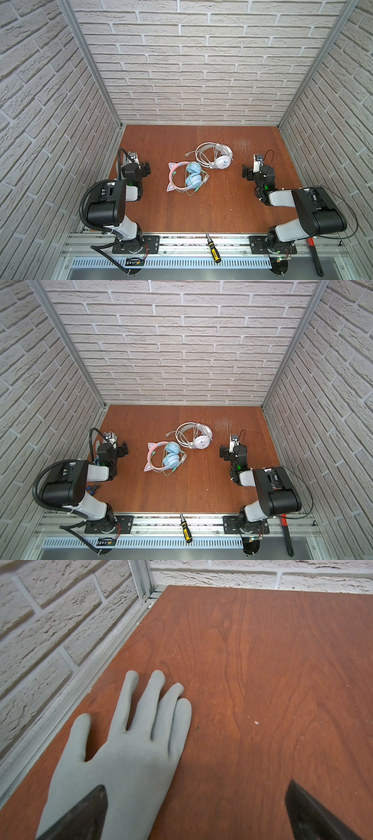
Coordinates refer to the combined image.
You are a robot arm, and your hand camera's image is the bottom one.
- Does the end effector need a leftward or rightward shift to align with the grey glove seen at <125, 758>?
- left
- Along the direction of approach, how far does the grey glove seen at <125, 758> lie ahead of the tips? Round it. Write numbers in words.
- five centimetres
